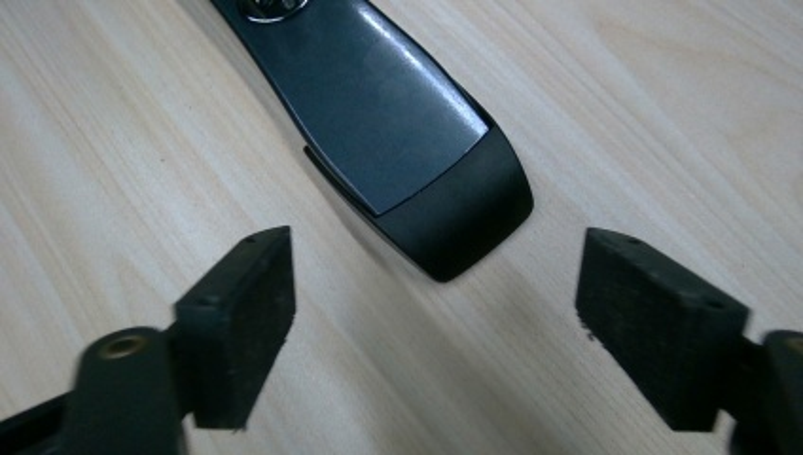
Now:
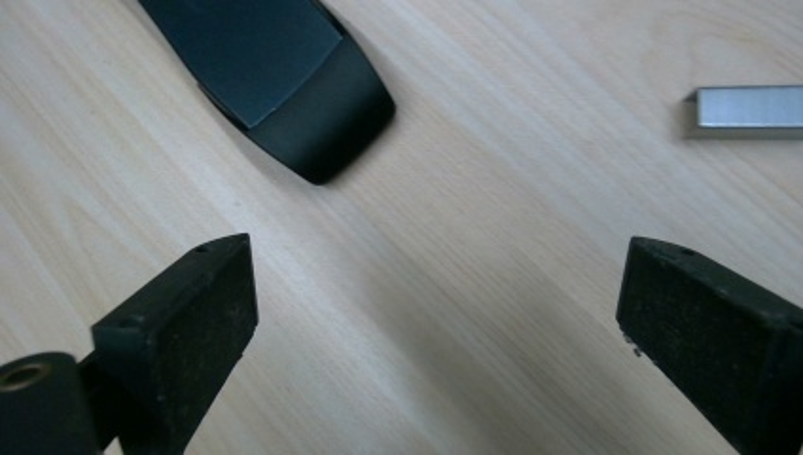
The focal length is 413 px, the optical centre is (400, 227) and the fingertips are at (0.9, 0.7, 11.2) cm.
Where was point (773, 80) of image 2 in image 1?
out of view
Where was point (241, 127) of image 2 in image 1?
[366, 211]
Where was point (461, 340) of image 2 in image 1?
out of view
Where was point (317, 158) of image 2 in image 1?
[442, 251]
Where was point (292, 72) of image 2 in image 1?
[429, 157]
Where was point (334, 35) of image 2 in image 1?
[481, 124]
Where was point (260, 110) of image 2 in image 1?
[391, 196]
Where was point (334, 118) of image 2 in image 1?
[471, 212]
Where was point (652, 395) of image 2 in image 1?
out of view
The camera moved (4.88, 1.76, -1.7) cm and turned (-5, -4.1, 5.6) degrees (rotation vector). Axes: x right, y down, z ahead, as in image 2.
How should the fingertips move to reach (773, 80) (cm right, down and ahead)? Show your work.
Same point in image 1: out of view, so can't triangulate
Depth: about 12.3 cm
Right of the camera = (x - centre x) * depth / focal length = (773 - 400) * 12.3 / 413 = 11.1 cm
Down from the camera = (y - centre y) * depth / focal length = (80 - 227) * 12.3 / 413 = -4.4 cm
Offset = (right, down, depth) - fingertips = (11.1, -4.4, 12.3) - (0.9, 0.7, 11.2) = (10.2, -5.1, 1.1) cm
Between the fingers? no
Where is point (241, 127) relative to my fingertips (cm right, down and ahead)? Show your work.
Same point in image 1: (366, 211)
Lens distortion: small
With the camera's turn undone = (366, 211) rotated by (5, 4.1, -5.6) degrees = (392, 177)
Parallax in x = 392 - 241 = 151 px
Pixels from centre = 392 - 400 = -8 px
Depth = (focal length * move right - pixels from centre * move ahead) / parallax = (413 * 4.88 - (-8) * (-1.7)) / 151 = (2015.44 - 13.6) / 151 = 2001.84 / 151 = 13.3 cm
Right of the camera = (x - centre x) * depth / focal length = (241 - 400) * 13.3 / 413 = -5.1 cm
Down from the camera = (y - centre y) * depth / focal length = (127 - 227) * 13.3 / 413 = -3.2 cm
Offset = (right, down, depth) - fingertips = (-5.1, -3.2, 13.3) - (0.9, 0.7, 11.2) = (-6.0, -3.9, 2.1) cm
Between the fingers? no
